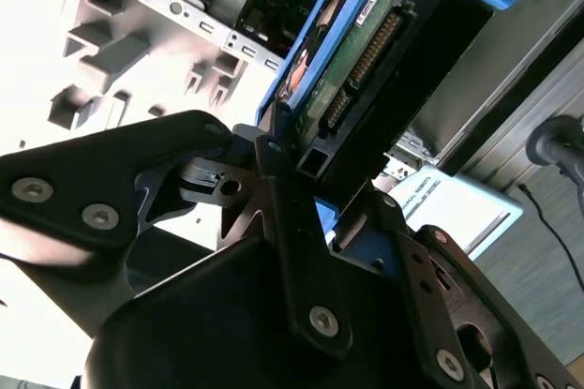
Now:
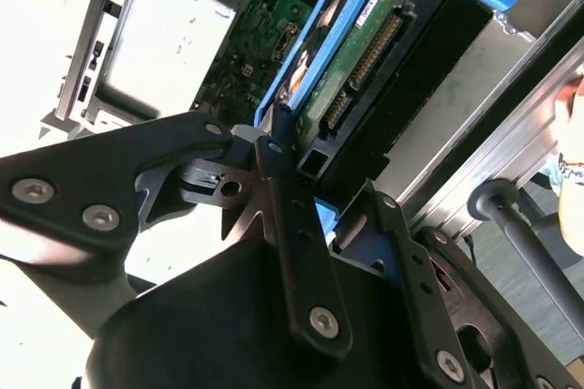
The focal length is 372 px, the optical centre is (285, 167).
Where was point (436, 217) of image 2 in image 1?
[490, 162]
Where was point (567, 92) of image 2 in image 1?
out of view
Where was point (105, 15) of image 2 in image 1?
out of view
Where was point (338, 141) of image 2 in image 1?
moved
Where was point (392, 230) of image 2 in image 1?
on the gripper
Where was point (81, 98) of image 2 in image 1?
out of view
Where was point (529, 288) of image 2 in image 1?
[547, 272]
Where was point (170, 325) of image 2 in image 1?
on the gripper
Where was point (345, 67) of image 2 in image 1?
moved
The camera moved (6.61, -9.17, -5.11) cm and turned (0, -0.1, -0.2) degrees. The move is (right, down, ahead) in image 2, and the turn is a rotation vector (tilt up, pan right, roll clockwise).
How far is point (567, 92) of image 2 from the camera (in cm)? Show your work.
Match in image 1: out of view, so can't triangulate
Depth by eye ≈ 50.4 cm
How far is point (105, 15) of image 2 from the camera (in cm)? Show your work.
Match in image 1: out of view, so can't triangulate
Depth by eye ≈ 28.9 cm
